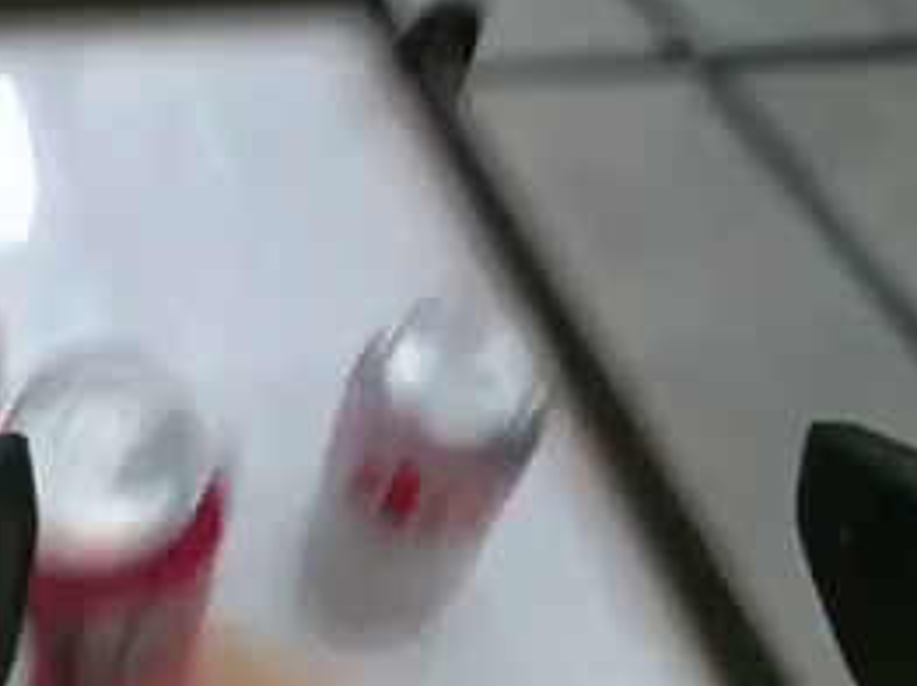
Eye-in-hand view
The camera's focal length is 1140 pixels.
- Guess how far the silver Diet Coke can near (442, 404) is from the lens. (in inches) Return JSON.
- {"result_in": 14}
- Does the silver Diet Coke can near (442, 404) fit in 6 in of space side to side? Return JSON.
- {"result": true}
